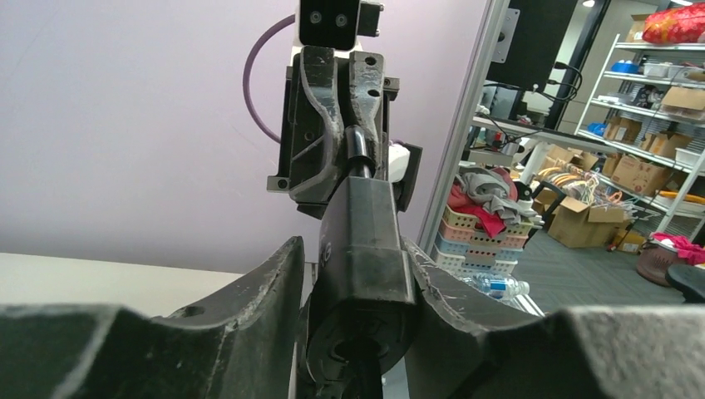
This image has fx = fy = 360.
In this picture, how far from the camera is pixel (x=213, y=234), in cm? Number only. 79.3
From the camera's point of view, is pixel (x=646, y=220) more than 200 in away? Nope
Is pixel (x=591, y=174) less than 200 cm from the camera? Nope
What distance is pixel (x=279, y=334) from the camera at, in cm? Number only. 11.7
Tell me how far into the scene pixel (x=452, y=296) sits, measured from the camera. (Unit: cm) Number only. 8.6
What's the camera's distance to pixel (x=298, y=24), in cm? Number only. 24.6
